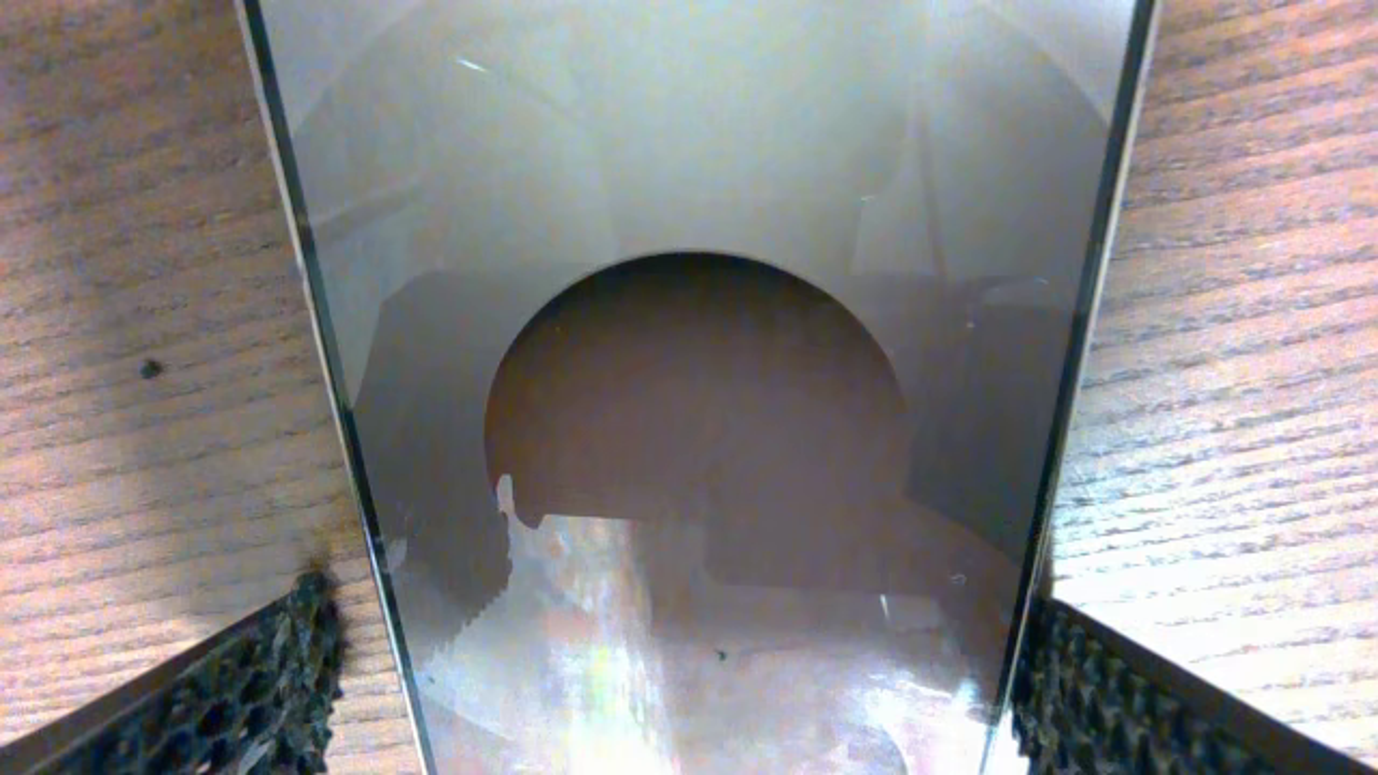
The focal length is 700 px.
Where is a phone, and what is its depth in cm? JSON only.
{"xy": [700, 233], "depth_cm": 6.6}
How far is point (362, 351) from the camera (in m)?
0.072
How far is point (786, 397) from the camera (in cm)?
7.2
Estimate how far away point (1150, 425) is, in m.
0.083
